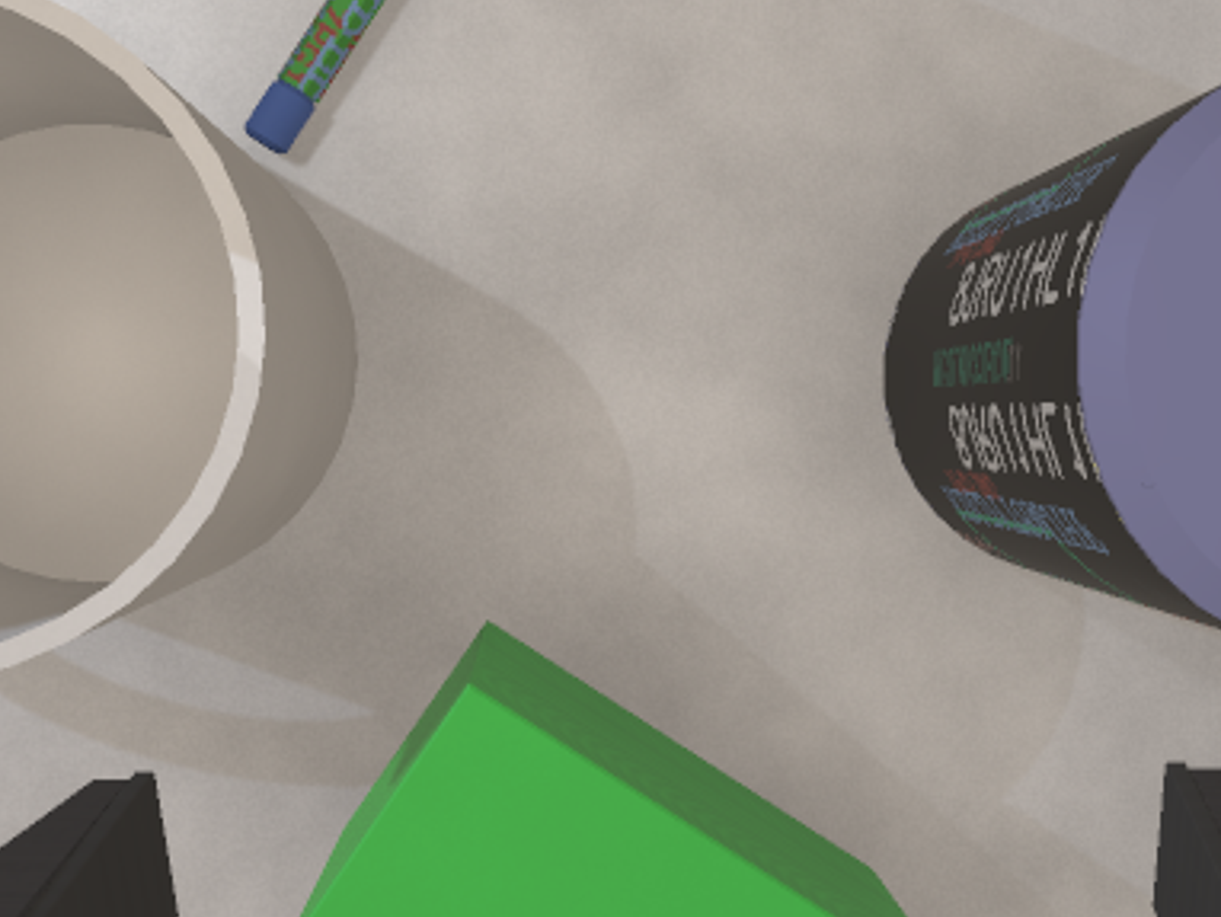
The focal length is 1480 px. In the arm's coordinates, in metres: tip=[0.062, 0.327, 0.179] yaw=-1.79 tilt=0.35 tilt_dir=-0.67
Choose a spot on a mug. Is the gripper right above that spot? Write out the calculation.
Mug: at (17, 330)
Spot straight below the gripper: (600, 608)
Offset right in the image ≈ -0.097 m
Offset up in the image ≈ 0.050 m
Image right, in the arm's axes = (cos(yaw), sin(yaw)) = (cos(-1.79), sin(-1.79)) = (-0.217, -0.976)
Image up, in the arm's axes = (-sin(yaw), cos(yaw)) = (0.976, -0.217)
Move = offset right · image right + offset up · image up = -0.097 · (-0.217, -0.976) + 0.050 · (0.976, -0.217) = (0.070, 0.084) m
New position = tip + move = (0.062, 0.327) + (0.070, 0.084) = (0.132, 0.411) m
Distance to move = √(0.070² + 0.084²) = 0.109 m
Lined up (within 0.02 m)? 0.109 ≥ 0.02, so no
